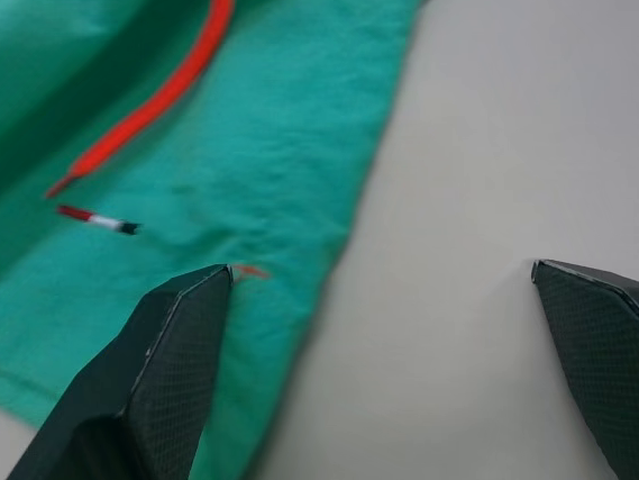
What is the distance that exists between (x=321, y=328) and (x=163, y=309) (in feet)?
0.138

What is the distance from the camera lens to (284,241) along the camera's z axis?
3.94 inches

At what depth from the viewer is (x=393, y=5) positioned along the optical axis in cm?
12.6

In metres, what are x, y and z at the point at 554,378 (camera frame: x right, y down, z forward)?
(0.050, 0.030, 0.092)

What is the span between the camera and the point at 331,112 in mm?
112

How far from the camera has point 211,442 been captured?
0.313 ft

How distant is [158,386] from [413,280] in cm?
6.2

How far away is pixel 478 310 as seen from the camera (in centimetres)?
10.1

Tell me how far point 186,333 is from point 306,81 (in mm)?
75

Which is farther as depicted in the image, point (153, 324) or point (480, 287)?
point (480, 287)

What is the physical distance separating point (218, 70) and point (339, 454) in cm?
10.2

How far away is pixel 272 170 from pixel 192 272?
1.29 inches

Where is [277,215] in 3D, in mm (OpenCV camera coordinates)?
(-10, -6, 102)

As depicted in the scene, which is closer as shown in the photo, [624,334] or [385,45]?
[624,334]

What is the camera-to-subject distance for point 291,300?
9.8 cm

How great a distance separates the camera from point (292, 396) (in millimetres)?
98

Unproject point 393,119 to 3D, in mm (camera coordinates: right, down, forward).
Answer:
(20, -33, 121)

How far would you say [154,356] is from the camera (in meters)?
0.064

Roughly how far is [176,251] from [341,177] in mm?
43

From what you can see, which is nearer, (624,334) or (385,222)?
(624,334)

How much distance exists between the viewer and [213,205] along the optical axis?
0.107 metres
